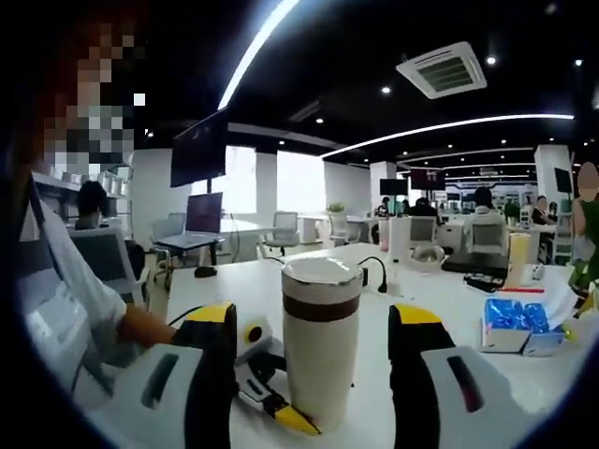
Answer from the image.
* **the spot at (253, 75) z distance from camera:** 232 cm.
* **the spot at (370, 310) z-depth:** 46 cm.
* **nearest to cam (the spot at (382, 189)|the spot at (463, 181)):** The spot at (382, 189).
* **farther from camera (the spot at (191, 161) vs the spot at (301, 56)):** The spot at (301, 56).
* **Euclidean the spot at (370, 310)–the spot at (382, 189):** 399 cm.
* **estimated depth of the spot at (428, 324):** 7 cm.
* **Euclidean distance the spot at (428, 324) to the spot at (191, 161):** 121 cm.
